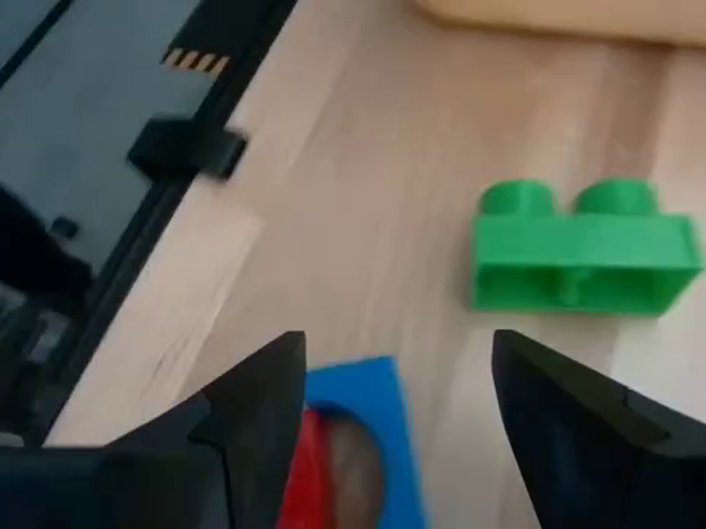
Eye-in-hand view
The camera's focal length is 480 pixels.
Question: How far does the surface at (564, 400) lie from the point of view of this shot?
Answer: about 3 inches

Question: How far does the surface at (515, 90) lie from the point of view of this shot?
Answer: about 8 inches

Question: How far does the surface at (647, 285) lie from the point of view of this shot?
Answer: about 6 inches

